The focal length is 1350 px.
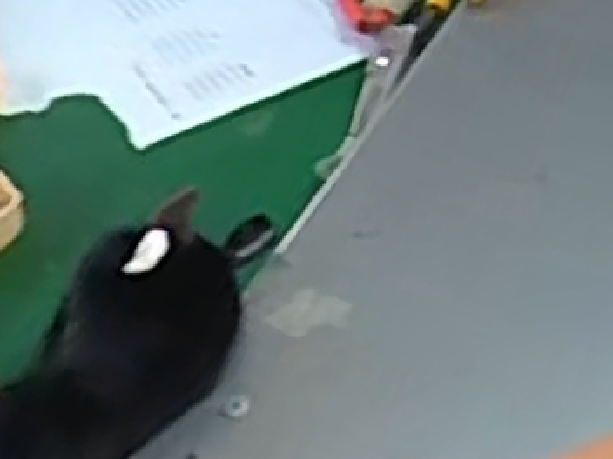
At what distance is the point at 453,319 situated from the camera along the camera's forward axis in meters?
0.535

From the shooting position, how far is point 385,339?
52.6cm

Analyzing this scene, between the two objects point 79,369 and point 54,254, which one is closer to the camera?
point 79,369

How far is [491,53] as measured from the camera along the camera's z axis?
0.617 m

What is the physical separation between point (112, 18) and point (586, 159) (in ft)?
0.872

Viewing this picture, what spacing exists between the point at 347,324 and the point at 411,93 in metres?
0.124

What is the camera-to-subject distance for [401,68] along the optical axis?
2.064ft

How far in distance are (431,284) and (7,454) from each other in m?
0.177

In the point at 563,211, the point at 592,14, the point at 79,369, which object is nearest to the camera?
the point at 79,369

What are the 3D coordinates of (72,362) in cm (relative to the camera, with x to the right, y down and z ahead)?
(-8.1, 4.6, 48.2)

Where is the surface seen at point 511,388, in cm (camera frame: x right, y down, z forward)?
(8.0, 6.2, 52.2)

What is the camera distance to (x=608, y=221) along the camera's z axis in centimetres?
56.6

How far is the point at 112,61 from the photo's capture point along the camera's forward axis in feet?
2.234

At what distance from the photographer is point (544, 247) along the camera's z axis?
0.558 metres

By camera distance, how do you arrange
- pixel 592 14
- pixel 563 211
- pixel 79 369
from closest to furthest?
1. pixel 79 369
2. pixel 563 211
3. pixel 592 14

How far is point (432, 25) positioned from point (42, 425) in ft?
0.974

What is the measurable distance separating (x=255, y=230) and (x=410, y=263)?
64 millimetres

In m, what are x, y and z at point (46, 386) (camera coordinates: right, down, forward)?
(-0.090, 0.054, 0.480)

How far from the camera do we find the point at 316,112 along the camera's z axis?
2.154ft

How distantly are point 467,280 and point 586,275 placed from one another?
51 millimetres

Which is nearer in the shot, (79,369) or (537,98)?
(79,369)

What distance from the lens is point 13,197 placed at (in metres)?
0.604
